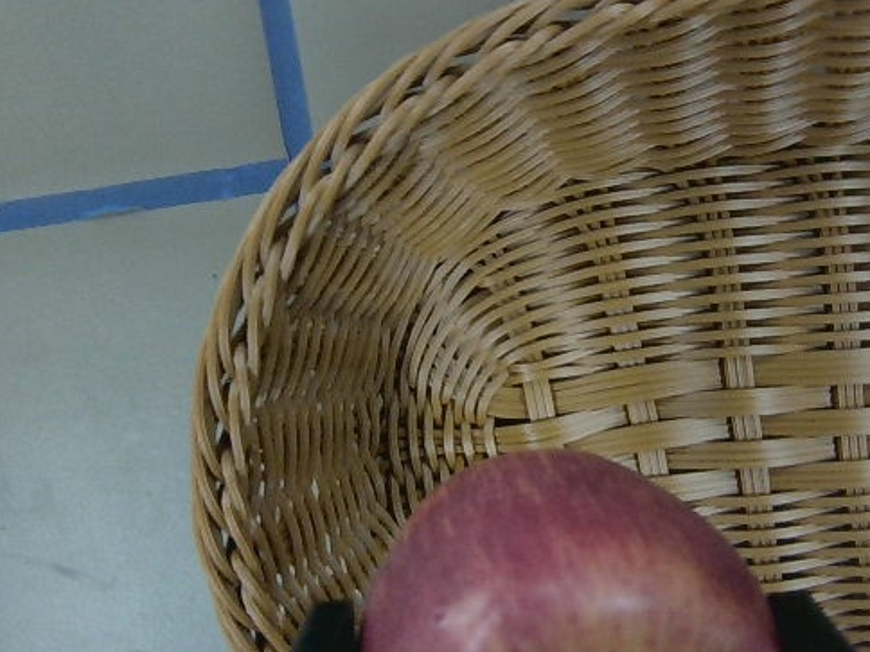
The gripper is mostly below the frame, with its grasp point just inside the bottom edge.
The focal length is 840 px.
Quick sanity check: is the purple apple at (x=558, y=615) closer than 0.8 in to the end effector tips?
No.

